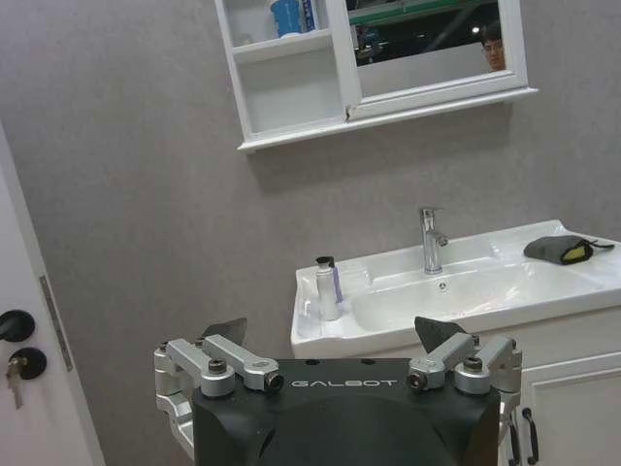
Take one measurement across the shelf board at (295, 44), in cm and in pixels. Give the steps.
Physical span ≈ 26.0 cm
Opposite edges: (234, 57), (331, 37)
Span in pixels = sqrt((331 - 234)^2 + (57 - 37)^2) = 99 px
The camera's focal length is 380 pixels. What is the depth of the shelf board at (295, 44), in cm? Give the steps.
Distance = focal length * physical span / span in pixels = 380 * 26.0 / 99 = 99.8 cm
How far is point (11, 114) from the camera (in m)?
1.100
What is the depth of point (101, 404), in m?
1.235
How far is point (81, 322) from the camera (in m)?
1.193
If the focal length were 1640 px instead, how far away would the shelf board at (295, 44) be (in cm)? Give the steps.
Distance = focal length * physical span / span in pixels = 1640 * 26.0 / 99 = 430.7 cm
